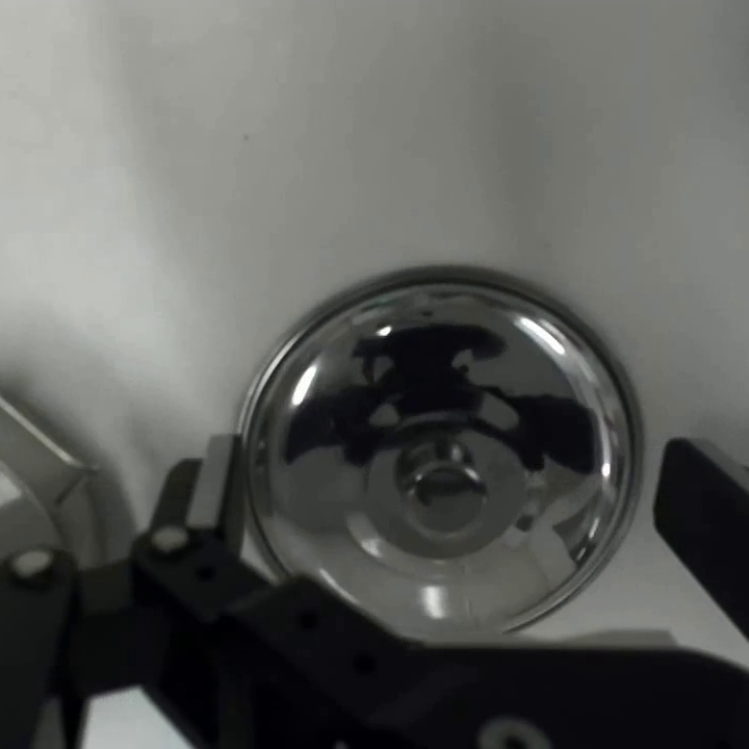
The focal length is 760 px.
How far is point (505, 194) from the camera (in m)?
0.165
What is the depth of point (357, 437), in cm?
17.9
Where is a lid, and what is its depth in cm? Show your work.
Position in the image: (439, 461)
Endpoints: (270, 363), (620, 536)
Span in the image = √((620 − 270)² + (536 − 363)²) = 390 px
Actual span ≈ 9.2 cm
Distance from the camera = focal length × actual span / span in the image = 760 × 9.2 / 390 = 17.9 cm
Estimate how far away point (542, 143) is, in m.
0.162
